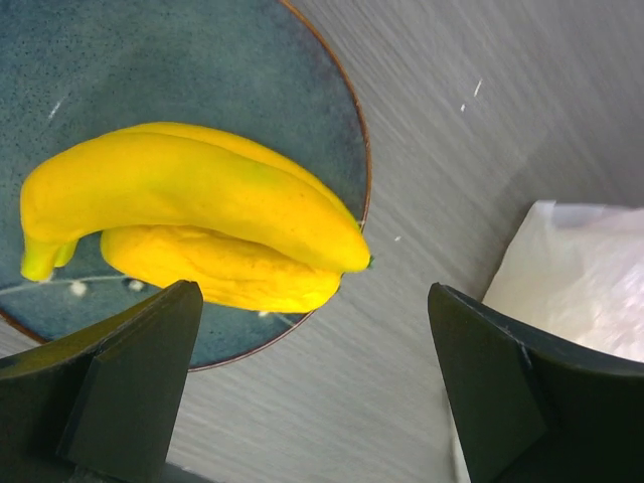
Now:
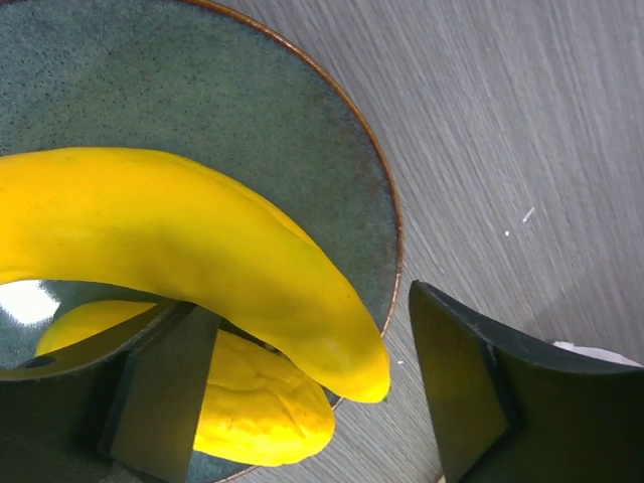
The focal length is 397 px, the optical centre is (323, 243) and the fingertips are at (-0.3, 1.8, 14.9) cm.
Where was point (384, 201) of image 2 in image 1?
[339, 84]
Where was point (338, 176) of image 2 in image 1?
[297, 72]
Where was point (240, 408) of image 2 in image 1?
[259, 253]
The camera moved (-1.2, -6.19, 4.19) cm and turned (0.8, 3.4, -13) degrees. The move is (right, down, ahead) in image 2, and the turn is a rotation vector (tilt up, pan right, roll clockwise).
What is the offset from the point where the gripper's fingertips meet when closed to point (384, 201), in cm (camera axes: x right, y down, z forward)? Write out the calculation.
Same point in image 1: (339, 84)
Lens distortion: small
Without the rotation = (339, 84) rotated by (-0.8, -3.4, 13) degrees = (350, 96)
Parallax in y = 96 - 201 = -105 px
Pixels from centre = 96 - 243 = -147 px
Depth = (focal length × move down - pixels from centre × move ahead) / parallax = (397 × (-6.19) - (-147) × 4.19) / (-105) = (-2457.43 - (-615.93)) / (-105) = -1841.5 / (-105) = 17.5 cm
Right of the camera = (x - centre x) × depth / focal length = (384 - 323) × 17.5 / 397 = 2.7 cm
Down from the camera = (y - centre y) × depth / focal length = (201 - 243) × 17.5 / 397 = -1.9 cm
Offset = (right, down, depth) - fingertips = (2.7, -1.9, 17.5) - (-0.3, 1.8, 14.9) = (3.0, -3.7, 2.6) cm
Between the fingers? no
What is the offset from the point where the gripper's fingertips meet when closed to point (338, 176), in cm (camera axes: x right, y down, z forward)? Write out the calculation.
Same point in image 1: (297, 72)
Lens distortion: small
Without the rotation = (297, 72) rotated by (-0.8, -3.4, 13) degrees = (312, 74)
Parallax in y = 74 - 176 = -102 px
Pixels from centre = 74 - 243 = -169 px
Depth = (focal length × move down - pixels from centre × move ahead) / parallax = (397 × (-6.19) - (-169) × 4.19) / (-102) = (-2457.43 - (-708.11)) / (-102) = -1749.32 / (-102) = 17.2 cm
Right of the camera = (x - centre x) × depth / focal length = (338 - 323) × 17.2 / 397 = 0.6 cm
Down from the camera = (y - centre y) × depth / focal length = (176 - 243) × 17.2 / 397 = -2.9 cm
Offset = (right, down, depth) - fingertips = (0.6, -2.9, 17.2) - (-0.3, 1.8, 14.9) = (0.9, -4.7, 2.3) cm
Between the fingers? no
